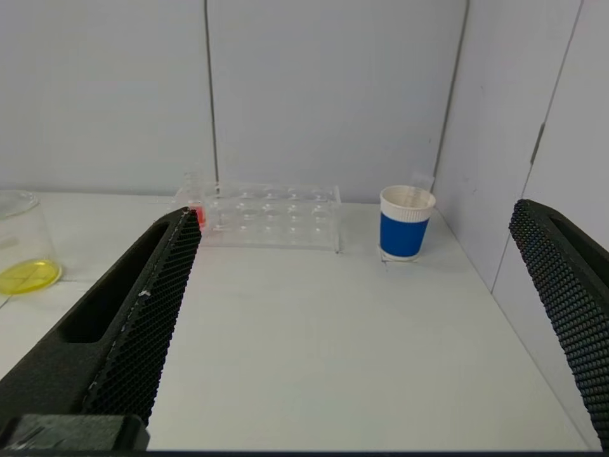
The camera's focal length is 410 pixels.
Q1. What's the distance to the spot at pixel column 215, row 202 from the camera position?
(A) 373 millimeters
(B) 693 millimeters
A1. B

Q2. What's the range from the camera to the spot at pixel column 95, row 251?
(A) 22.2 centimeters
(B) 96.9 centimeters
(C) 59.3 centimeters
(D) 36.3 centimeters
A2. C

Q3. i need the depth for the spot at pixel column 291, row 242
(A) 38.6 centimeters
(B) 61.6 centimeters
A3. B

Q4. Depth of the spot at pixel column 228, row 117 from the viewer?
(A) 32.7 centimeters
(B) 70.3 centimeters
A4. B

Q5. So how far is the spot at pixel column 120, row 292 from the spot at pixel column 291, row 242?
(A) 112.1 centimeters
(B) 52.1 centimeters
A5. B

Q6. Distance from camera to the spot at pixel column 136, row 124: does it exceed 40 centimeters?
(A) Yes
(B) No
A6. A

